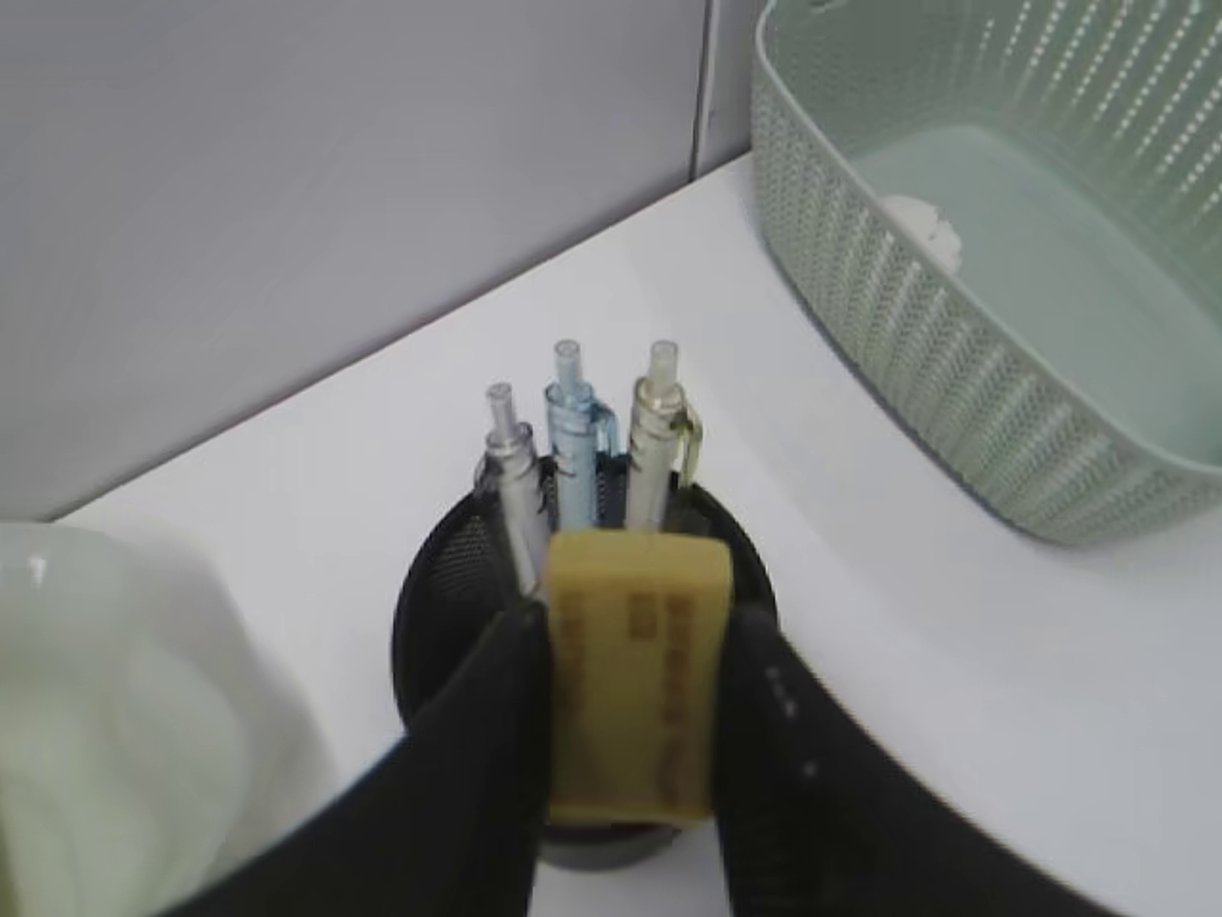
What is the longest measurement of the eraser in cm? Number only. 3.5
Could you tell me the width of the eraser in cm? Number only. 1.8
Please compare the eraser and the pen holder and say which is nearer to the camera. eraser
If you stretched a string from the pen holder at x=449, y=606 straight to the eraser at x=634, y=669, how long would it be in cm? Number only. 11.5
